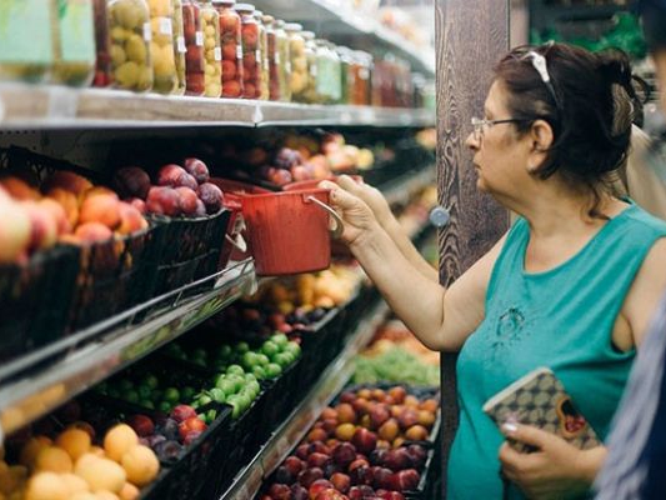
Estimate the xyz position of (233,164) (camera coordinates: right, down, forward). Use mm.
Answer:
(-314, -269, 3079)

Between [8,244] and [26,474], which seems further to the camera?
[26,474]

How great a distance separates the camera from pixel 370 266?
105 inches

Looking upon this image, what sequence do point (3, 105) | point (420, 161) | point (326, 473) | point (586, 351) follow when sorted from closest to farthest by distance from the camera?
point (3, 105) < point (586, 351) < point (326, 473) < point (420, 161)

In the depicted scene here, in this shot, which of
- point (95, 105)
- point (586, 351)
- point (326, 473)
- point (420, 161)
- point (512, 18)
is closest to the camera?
point (95, 105)

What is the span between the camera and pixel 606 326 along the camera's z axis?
6.62 ft

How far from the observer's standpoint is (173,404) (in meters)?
2.33

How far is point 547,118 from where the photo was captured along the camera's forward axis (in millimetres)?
2183

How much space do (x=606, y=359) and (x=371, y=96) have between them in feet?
10.4

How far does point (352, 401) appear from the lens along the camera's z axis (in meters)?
3.73

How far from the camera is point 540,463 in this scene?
1.94 meters

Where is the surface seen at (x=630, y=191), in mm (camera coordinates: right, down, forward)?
(797, -156, 2628)

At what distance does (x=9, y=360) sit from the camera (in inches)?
52.0

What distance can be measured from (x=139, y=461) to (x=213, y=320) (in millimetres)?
1288

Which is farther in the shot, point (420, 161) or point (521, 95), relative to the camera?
point (420, 161)

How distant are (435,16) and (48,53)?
5.49 ft

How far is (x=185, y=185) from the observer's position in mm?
2229

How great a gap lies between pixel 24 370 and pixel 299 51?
7.38 feet

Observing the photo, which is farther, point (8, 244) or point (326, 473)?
point (326, 473)

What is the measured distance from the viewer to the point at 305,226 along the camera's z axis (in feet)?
7.99

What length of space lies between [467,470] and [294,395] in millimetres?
963

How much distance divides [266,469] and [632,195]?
49.5 inches

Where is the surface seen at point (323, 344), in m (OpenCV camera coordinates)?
(-0.03, 0.33, 3.41)
